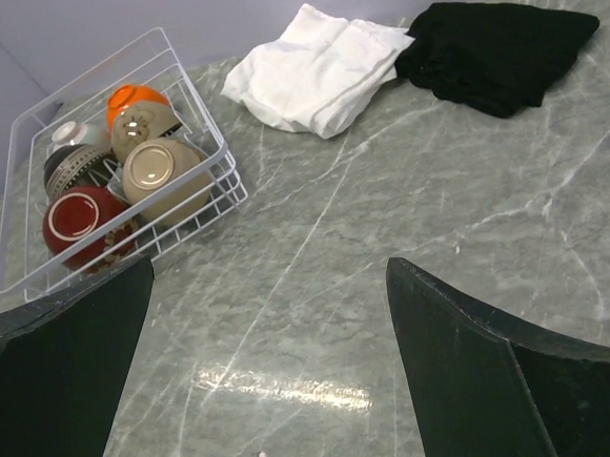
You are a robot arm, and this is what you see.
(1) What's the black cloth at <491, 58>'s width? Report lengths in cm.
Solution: about 18.5 cm
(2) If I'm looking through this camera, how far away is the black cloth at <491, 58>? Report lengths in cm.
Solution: about 47.7 cm
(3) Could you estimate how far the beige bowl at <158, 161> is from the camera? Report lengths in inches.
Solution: about 19.3 in
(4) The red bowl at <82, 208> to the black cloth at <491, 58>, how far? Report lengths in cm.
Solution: about 51.4 cm
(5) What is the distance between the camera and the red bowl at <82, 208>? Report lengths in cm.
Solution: about 49.4 cm
